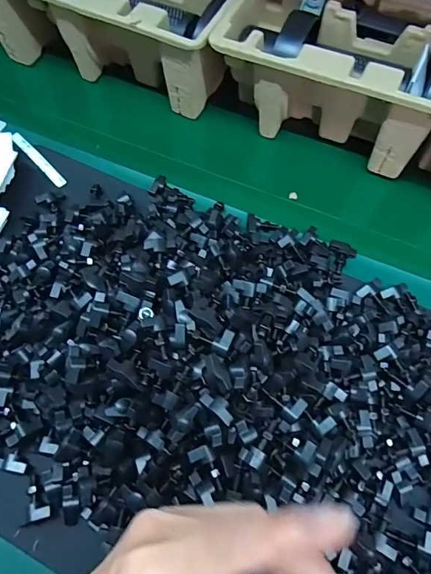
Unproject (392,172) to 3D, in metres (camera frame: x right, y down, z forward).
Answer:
(0.185, -0.120, 0.429)

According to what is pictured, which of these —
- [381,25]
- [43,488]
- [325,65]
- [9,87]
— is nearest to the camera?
[43,488]

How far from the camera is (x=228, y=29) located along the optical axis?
381 millimetres

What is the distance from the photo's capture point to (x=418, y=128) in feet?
1.212

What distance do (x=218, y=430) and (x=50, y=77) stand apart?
1.591ft

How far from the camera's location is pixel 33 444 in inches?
12.70

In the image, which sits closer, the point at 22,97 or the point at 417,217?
the point at 417,217

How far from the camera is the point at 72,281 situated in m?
0.337

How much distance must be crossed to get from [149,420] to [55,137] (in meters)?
0.450

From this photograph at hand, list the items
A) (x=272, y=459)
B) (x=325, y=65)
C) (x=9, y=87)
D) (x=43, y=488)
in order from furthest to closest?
(x=9, y=87), (x=325, y=65), (x=43, y=488), (x=272, y=459)

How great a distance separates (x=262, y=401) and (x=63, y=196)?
0.277 meters

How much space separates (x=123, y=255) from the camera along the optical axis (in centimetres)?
33.9

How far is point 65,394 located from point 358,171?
0.394 m

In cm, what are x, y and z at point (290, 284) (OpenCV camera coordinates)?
(6.7, -0.3, 37.3)

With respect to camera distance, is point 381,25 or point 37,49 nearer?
point 381,25

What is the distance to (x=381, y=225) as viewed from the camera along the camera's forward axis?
19.74 inches

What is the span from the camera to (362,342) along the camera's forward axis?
330 mm

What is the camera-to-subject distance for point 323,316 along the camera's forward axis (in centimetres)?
33.3

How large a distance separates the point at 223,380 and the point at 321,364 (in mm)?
83

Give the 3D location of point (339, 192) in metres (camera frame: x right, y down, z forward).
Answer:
(0.153, -0.117, 0.509)

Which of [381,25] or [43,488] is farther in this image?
[381,25]

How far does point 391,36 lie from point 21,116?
461 millimetres

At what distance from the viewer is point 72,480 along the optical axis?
311mm
